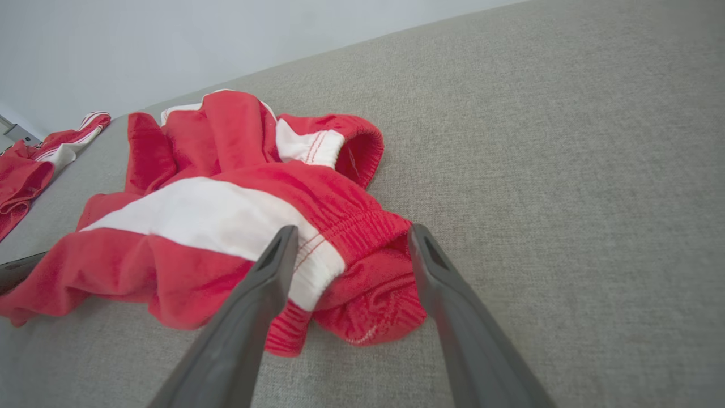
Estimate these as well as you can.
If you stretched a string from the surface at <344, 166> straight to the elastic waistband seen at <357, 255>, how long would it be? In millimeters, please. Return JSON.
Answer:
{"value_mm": 65}
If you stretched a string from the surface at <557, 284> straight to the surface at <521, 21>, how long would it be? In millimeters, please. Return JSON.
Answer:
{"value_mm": 232}
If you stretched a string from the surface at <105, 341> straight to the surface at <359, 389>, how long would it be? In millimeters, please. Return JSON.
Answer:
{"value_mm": 163}
